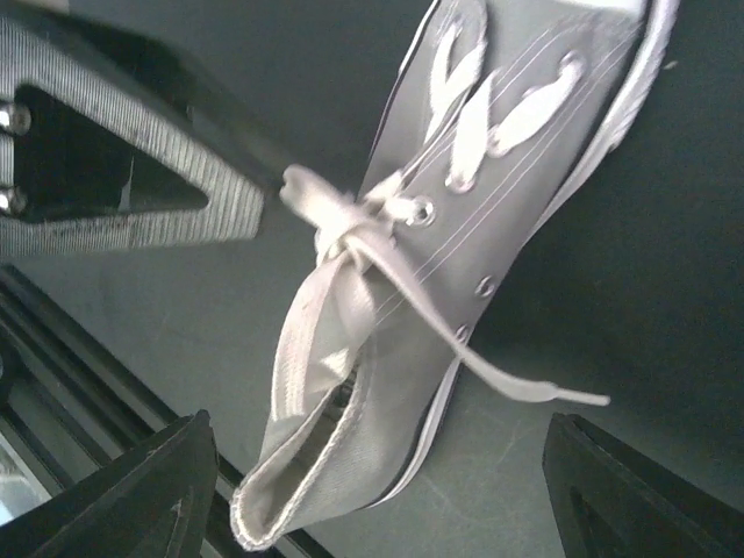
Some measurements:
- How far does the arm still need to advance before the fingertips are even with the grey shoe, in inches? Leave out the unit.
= 3.0
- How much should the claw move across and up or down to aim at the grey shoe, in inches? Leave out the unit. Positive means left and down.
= -1.5, -2.2
